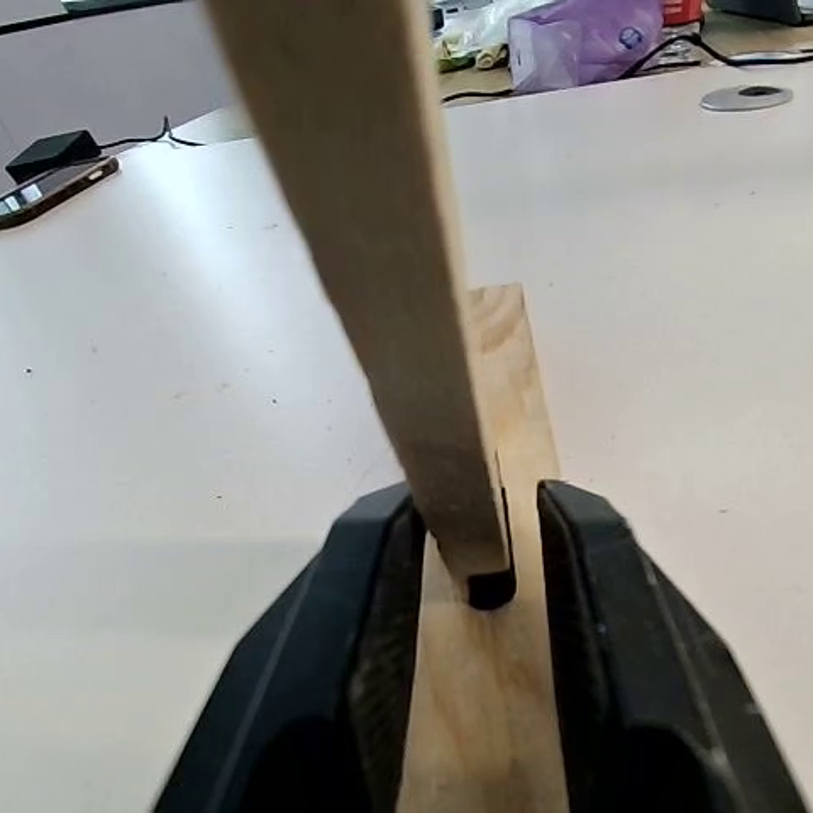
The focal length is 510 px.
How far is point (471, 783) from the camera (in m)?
0.086
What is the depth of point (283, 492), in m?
0.149
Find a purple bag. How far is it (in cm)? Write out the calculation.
Pixel: (568, 43)
Edge pixels: (510, 51), (659, 31)
Size in the image = √((659 - 510)² + (51 - 31)²) = 150 px
Actual size ≈ 15.9 cm
Depth = focal length · actual size / size in the image = 510 · 15.9 / 150 = 54.1 cm
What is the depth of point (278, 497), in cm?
14.8
